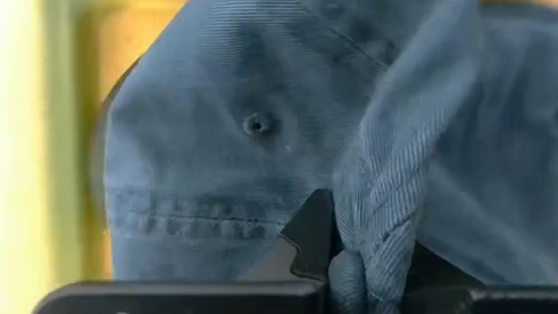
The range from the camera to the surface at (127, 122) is 12.3 cm.
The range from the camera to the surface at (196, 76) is 11.6 cm.
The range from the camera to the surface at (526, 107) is 13.6 cm.
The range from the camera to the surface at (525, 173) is 13.6 cm.
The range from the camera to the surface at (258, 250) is 12.2 cm.
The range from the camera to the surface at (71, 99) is 19.5 cm.
